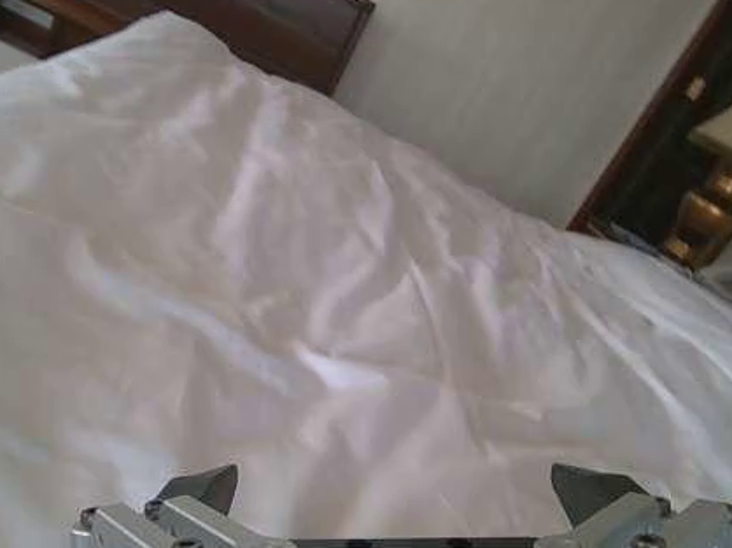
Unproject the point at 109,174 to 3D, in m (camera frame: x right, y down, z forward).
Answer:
(-0.215, -0.083, 0.582)

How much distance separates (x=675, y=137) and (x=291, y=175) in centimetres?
327.3

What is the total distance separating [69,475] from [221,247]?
33.1 centimetres

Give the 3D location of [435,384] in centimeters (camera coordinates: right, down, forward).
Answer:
(5.2, 8.4, 52.3)

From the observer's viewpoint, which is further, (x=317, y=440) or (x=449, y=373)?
(x=449, y=373)

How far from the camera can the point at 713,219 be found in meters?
2.530

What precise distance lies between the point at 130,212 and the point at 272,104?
731 mm

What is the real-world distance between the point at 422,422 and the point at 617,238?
2160 mm

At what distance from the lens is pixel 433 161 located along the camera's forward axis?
5.315ft

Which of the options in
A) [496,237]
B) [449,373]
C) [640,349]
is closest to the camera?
[449,373]

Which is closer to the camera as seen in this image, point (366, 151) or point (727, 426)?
point (727, 426)

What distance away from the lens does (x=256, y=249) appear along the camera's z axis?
629mm

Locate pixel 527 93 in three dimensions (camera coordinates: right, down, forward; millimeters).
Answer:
(828, -920, 3616)

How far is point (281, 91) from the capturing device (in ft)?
4.586

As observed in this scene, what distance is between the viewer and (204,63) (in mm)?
1261

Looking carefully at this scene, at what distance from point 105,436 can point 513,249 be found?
3.262ft

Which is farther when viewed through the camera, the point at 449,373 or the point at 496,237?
the point at 496,237

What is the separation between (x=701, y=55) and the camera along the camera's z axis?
3.489 metres

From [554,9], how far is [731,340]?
2712mm

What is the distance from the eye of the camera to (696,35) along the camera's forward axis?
11.509ft

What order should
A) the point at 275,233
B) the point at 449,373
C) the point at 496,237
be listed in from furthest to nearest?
the point at 496,237, the point at 275,233, the point at 449,373

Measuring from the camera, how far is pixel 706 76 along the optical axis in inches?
138.26

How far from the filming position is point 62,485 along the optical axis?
279 mm
